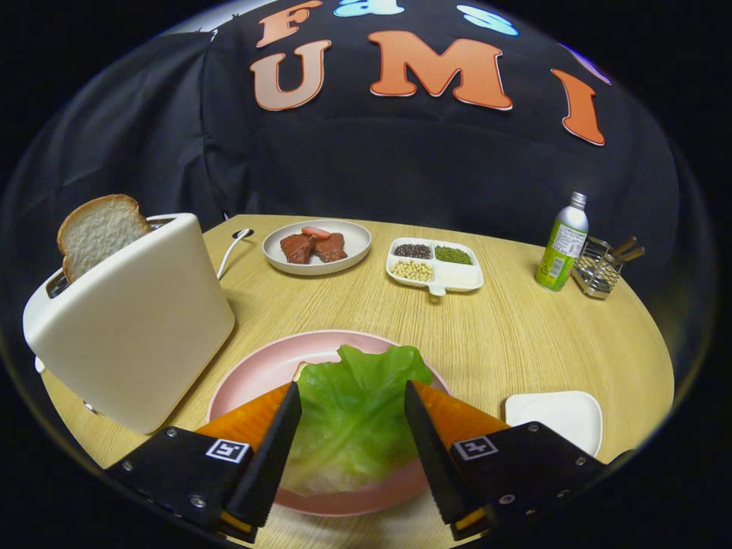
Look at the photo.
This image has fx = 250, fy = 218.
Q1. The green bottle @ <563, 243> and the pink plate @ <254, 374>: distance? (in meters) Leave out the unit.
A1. 0.500

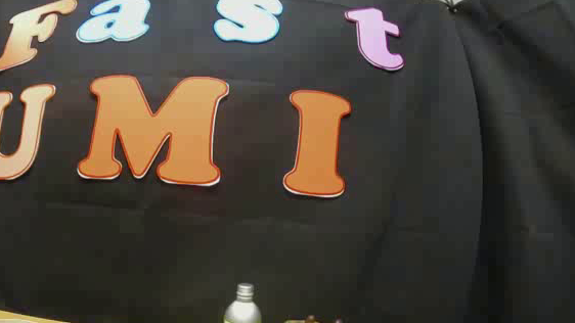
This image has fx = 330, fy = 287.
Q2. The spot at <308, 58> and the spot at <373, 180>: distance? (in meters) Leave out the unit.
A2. 0.422

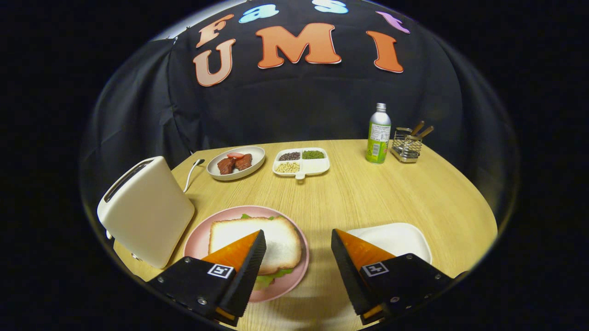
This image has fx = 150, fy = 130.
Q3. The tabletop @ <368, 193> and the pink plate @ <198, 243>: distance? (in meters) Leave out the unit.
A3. 0.378

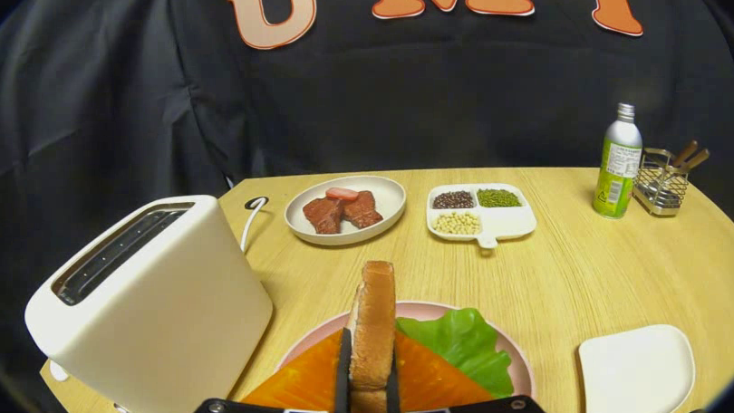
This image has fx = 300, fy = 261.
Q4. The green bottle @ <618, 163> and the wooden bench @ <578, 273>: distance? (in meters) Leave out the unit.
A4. 0.211

